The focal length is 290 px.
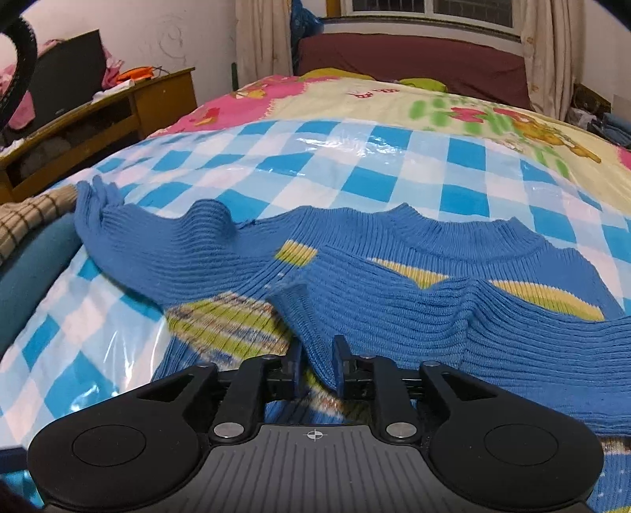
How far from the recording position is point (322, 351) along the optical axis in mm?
134

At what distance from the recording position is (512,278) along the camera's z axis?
0.597 feet

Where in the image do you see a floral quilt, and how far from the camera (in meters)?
(394, 103), 0.605 meters

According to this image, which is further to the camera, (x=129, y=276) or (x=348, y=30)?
(x=348, y=30)

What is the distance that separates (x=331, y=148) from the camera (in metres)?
0.36

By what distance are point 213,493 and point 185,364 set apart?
0.13 m

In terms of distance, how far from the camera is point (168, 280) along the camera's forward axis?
19.6 centimetres

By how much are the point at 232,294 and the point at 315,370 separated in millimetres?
84

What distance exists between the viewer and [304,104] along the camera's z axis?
60.3 centimetres

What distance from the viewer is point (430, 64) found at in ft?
4.58

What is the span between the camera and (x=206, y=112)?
2.291 feet

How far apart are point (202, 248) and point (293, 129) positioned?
290mm

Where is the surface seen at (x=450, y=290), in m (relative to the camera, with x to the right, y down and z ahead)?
(0.079, 0.010, 0.162)

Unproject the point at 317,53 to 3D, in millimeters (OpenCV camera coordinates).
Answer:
(8, -1555, 1655)

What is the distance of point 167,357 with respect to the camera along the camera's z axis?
6.18 inches

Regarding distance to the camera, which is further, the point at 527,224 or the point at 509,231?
the point at 527,224

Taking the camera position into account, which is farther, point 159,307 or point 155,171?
point 155,171

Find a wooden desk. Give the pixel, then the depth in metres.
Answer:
[118,115], 0.906 metres

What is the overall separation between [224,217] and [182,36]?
2046 mm
